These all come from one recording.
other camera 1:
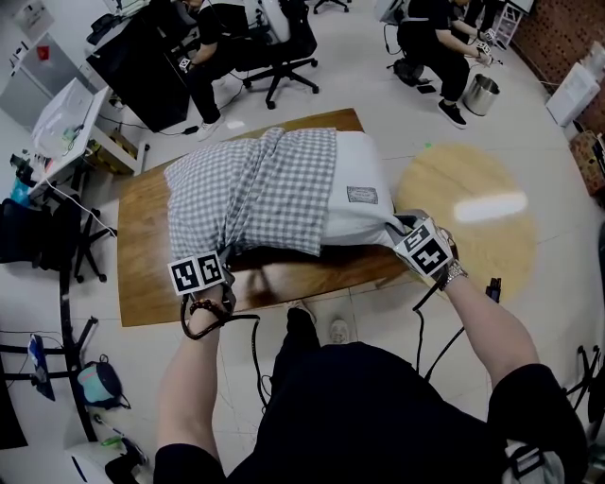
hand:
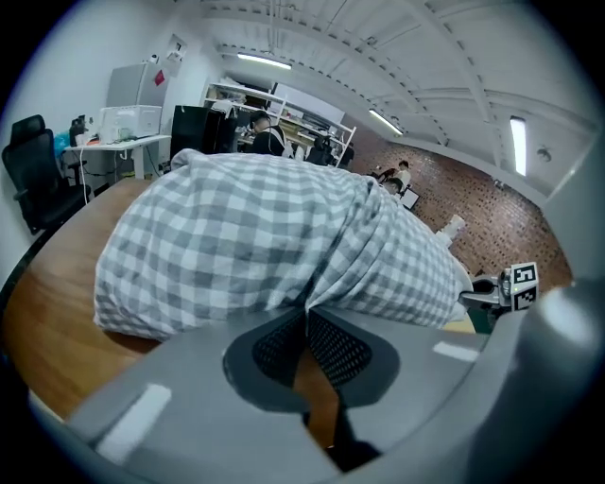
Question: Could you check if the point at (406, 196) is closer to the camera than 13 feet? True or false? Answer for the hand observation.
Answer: true

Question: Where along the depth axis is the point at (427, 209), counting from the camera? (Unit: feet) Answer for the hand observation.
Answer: 8.7 feet

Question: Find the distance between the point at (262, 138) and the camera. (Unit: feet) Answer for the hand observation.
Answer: 3.4 feet

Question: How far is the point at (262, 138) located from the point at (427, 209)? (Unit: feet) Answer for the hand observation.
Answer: 11.5 feet

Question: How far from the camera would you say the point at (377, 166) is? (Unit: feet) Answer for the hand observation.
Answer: 13.3 feet

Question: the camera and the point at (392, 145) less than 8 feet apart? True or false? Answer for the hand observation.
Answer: false

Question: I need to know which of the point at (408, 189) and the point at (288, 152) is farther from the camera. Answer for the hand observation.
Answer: the point at (408, 189)

